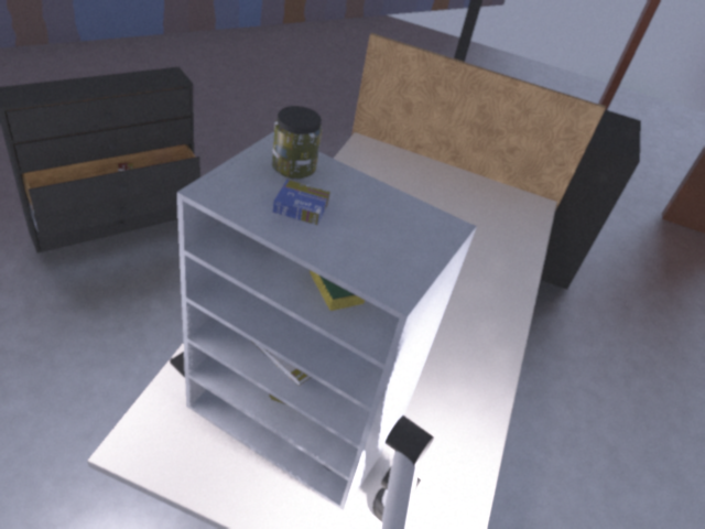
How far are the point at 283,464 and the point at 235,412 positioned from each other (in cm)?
18.3

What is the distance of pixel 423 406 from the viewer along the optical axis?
162.8 centimetres

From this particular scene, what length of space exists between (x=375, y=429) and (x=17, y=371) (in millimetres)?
1658

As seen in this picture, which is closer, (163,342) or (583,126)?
(583,126)

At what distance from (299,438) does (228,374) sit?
0.234 metres

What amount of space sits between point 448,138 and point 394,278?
1.601 meters

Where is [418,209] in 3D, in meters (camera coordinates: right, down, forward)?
(0.124, -0.103, 1.146)

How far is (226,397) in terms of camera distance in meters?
1.386

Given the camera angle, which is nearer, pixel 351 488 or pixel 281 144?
pixel 281 144

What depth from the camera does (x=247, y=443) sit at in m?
1.453

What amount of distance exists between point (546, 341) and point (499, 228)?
79.8 cm

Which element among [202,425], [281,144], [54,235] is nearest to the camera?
[281,144]

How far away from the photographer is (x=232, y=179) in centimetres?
112.4

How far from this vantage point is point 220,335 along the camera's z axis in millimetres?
1348

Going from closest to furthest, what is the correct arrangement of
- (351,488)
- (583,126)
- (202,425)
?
(351,488)
(202,425)
(583,126)

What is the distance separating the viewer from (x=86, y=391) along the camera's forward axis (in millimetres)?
2231

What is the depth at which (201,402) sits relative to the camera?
151.4 cm

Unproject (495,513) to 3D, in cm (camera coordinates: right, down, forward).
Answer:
(50.3, 87.5, 213.9)

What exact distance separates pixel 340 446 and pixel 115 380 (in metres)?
1.282

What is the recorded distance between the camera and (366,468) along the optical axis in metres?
1.377

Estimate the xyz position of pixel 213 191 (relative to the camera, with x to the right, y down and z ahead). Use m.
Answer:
(-0.250, -0.131, 1.088)

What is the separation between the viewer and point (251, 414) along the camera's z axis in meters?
1.363

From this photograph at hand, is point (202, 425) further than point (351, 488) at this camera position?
Yes
